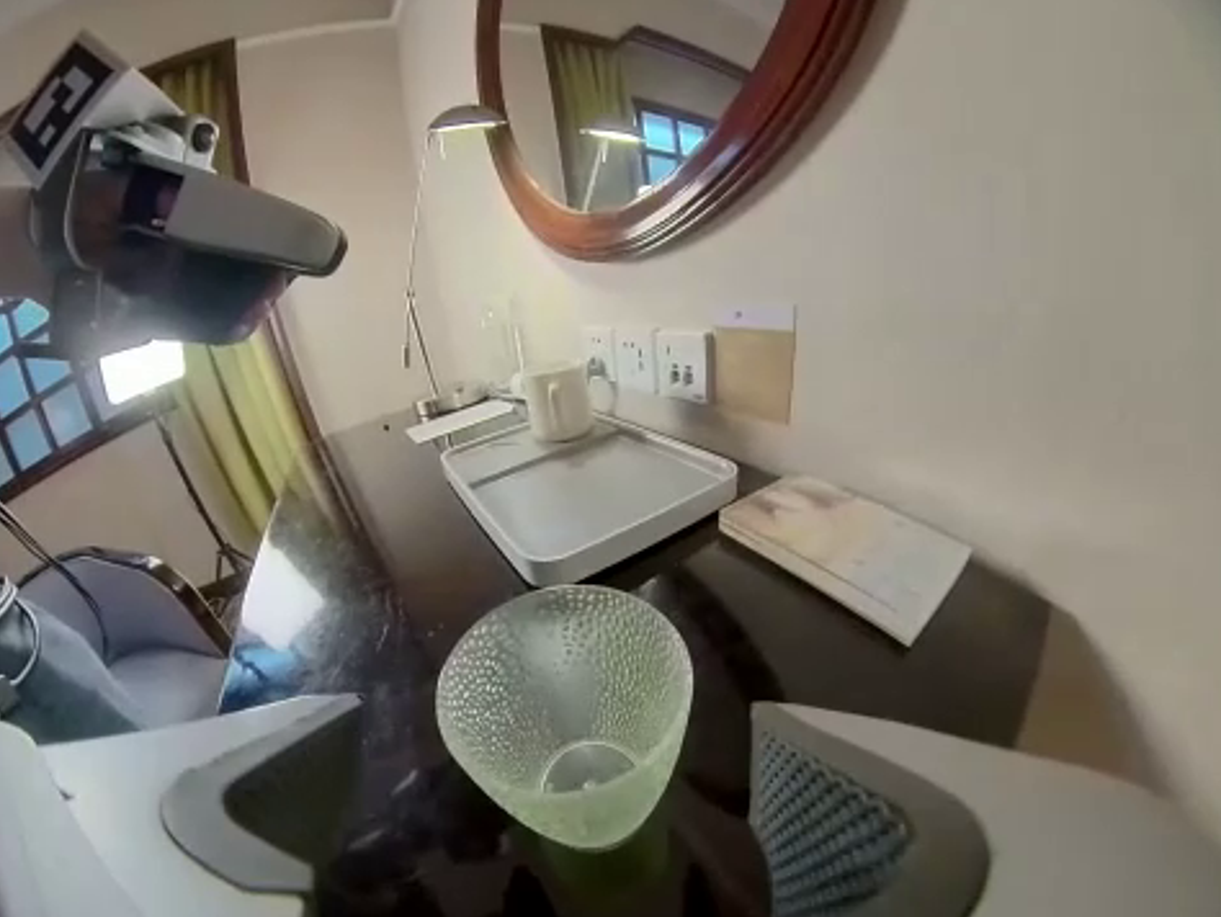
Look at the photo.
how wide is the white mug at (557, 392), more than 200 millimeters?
nope
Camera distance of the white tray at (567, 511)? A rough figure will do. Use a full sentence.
The distance between the lens and the white tray at (567, 511) is 365 millimeters.
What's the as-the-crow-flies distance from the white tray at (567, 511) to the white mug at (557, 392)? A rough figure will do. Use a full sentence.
The actual distance between the white tray at (567, 511) and the white mug at (557, 392) is close to 176 millimeters.
